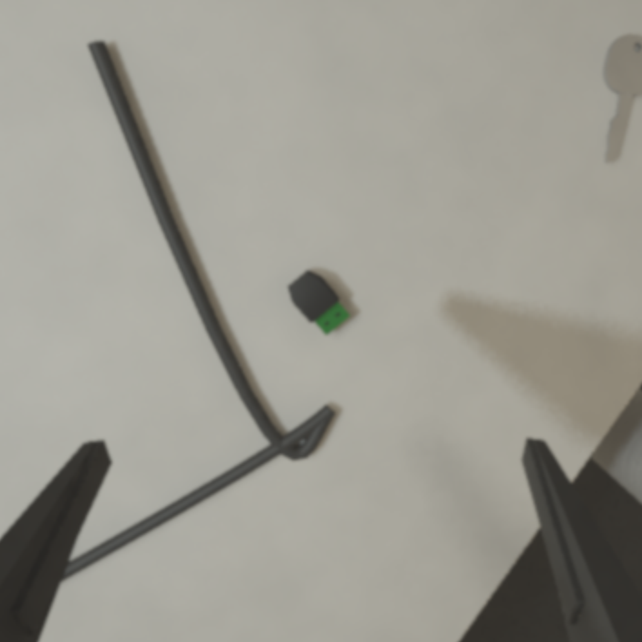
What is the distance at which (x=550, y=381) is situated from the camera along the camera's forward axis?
0.925 ft

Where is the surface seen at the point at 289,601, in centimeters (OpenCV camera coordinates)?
(-1.5, 14.2, 30.1)

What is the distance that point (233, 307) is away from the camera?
0.268 meters

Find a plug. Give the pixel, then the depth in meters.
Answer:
(318, 301), 0.259 meters

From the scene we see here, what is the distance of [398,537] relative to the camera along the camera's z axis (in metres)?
0.296

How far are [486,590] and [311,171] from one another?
0.233 metres

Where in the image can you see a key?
(628,80)

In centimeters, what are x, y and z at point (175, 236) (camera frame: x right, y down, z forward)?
(-5.9, -3.4, 25.4)

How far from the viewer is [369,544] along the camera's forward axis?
296 mm

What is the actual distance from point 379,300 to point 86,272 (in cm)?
12.5

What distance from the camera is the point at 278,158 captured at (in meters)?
0.255

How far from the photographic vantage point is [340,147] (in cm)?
25.5

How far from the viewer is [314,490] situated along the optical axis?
0.946 ft

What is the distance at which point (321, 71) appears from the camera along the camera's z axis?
0.248 meters
